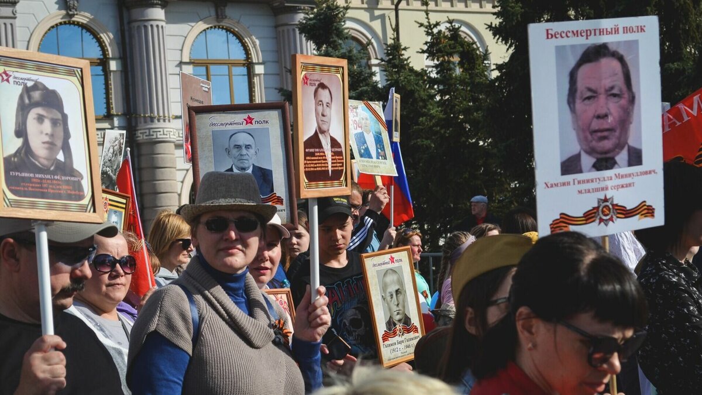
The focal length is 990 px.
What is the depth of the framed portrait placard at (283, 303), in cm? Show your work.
Edges: (263, 289), (292, 326)
Actual span ~ 23.6 cm
Apparent span = sqrt((292 - 263)**2 + (326 - 289)**2) = 47 px
Distance = focal length * actual span / apparent span = 990 * 23.6 / 47 = 497.1 cm
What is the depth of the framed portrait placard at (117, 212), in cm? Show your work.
Edges: (119, 192), (119, 231)
Actual span ~ 23.9 cm
Apparent span = 231 - 192 = 39 px
Distance = focal length * actual span / apparent span = 990 * 23.9 / 39 = 606.7 cm
